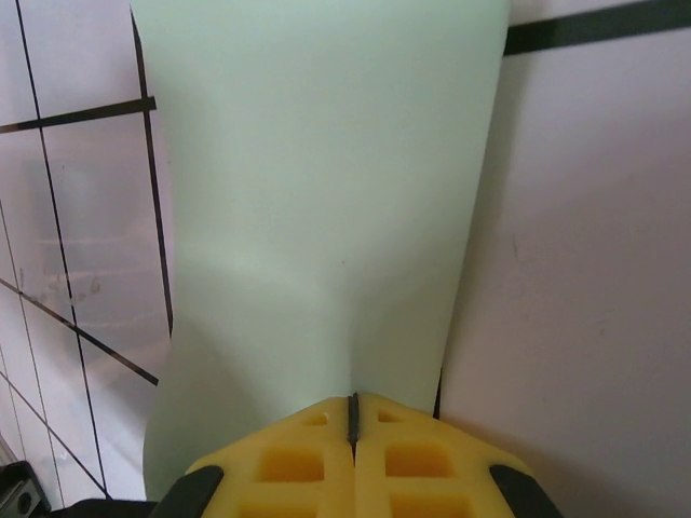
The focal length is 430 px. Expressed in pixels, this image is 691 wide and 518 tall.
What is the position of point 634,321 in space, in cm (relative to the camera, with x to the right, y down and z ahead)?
(4.0, 0.8, 5.9)

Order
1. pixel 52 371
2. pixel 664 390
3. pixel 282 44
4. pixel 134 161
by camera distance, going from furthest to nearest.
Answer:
pixel 52 371 → pixel 134 161 → pixel 282 44 → pixel 664 390

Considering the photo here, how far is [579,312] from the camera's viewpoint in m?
0.063

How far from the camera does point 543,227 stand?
0.064 m

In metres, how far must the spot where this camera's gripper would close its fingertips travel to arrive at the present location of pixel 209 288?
0.060

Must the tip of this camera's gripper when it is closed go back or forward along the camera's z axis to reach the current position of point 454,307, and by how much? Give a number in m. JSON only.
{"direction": "back", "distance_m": 0.017}

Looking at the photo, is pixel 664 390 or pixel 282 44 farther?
pixel 282 44

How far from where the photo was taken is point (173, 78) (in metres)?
0.117

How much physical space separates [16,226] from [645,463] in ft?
1.012

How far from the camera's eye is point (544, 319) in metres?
0.067

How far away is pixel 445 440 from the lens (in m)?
0.070

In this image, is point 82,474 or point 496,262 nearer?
point 496,262

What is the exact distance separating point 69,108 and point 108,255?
0.060 meters

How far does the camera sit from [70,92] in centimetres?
16.3

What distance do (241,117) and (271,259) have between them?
1.38 inches

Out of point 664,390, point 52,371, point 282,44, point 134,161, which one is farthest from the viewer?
point 52,371

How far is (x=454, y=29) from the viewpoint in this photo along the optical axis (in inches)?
2.60

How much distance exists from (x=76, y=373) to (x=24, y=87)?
146 millimetres

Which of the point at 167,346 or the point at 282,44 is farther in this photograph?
the point at 167,346

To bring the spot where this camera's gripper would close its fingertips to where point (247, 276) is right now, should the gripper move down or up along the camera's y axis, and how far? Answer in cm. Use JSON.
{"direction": "up", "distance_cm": 3.1}

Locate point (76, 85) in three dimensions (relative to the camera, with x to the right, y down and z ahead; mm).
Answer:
(-101, -67, 159)

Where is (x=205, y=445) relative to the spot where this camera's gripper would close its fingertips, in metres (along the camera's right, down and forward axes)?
(-0.050, 0.028, 0.054)

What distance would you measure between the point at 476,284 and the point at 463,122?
2.7 cm

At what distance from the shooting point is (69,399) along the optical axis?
0.826ft

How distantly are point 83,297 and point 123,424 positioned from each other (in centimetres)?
6.3

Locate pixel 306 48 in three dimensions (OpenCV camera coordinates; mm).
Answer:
(-8, -43, 85)

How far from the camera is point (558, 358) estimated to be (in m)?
0.066
